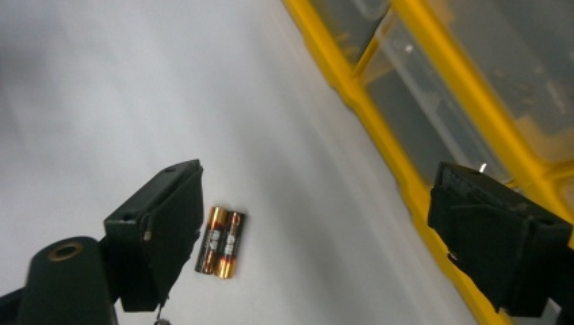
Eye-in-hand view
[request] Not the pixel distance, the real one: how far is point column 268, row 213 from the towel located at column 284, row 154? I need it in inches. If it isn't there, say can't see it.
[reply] can't see it
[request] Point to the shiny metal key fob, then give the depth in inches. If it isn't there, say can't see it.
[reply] can't see it
